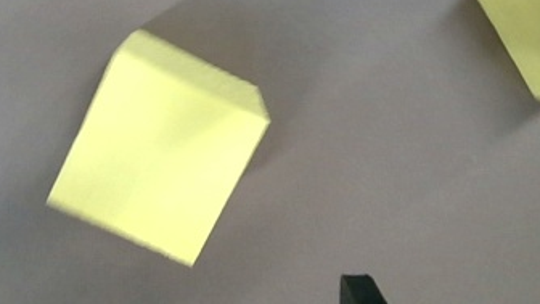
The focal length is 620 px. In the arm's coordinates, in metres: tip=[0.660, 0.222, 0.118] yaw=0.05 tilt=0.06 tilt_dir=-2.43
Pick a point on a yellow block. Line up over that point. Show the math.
Yellow block: at (171, 132)
Spot straight below the gripper: (175, 200)
Offset right in the image: about -0.001 m
Offset up in the image: about 0.025 m
Image right, in the arm's axes = (cos(yaw), sin(yaw)) = (cos(0.05), sin(0.05)) = (0.999, 0.050)
Image up, in the arm's axes = (-sin(yaw), cos(yaw)) = (-0.050, 0.999)
Move = offset right * image right + offset up * image up = -0.001 * (0.999, 0.050) + 0.025 * (-0.050, 0.999) = (-0.002, 0.025) m
Target = tip + move = (0.660, 0.222) + (-0.002, 0.025) = (0.658, 0.247) m
Distance to move = sqrt((-0.002)^2 + 0.025^2) = 0.025 m
Lined up already (within 0.02 m)? 0.025 >= 0.02, so no
